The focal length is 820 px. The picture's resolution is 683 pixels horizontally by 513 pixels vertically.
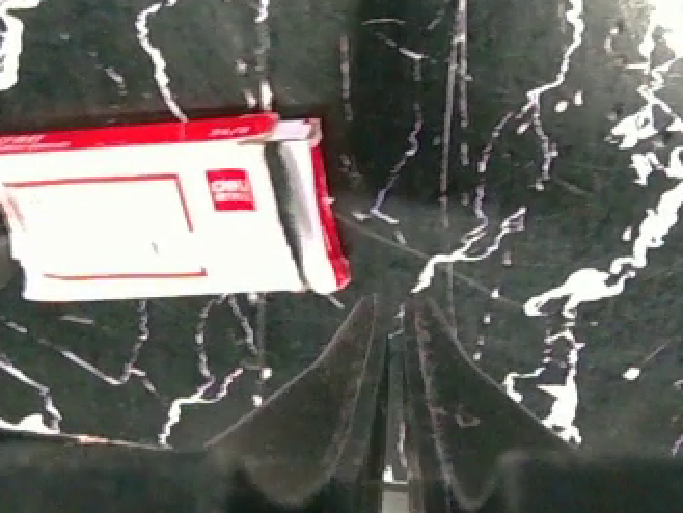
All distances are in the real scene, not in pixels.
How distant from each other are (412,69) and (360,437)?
0.307 ft

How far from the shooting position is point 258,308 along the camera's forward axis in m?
0.205

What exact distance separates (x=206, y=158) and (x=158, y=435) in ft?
0.344

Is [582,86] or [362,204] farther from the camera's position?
[362,204]

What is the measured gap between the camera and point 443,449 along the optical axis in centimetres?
8.1

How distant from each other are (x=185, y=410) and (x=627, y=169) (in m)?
0.136

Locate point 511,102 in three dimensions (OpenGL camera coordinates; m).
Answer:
(0.034, 0.031, -0.161)

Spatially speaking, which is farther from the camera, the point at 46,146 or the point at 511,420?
the point at 46,146

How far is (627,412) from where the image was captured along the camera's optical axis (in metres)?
0.207

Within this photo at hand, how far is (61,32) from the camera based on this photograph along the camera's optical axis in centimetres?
16.8

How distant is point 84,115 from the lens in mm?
180

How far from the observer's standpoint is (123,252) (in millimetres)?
185

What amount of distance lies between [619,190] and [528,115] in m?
0.027

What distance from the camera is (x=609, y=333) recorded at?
0.192m

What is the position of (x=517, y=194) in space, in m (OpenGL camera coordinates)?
(0.038, 0.014, -0.173)

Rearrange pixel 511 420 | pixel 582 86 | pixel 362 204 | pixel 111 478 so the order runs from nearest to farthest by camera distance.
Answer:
pixel 111 478, pixel 511 420, pixel 582 86, pixel 362 204

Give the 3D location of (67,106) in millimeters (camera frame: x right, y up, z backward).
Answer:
(-59, 33, -179)

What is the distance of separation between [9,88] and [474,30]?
0.330 feet

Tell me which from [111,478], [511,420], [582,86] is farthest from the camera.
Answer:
[582,86]

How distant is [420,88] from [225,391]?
0.345 ft

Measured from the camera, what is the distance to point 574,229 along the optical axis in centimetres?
17.7

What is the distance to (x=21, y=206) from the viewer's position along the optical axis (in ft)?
0.598

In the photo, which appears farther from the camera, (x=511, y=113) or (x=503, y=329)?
(x=503, y=329)
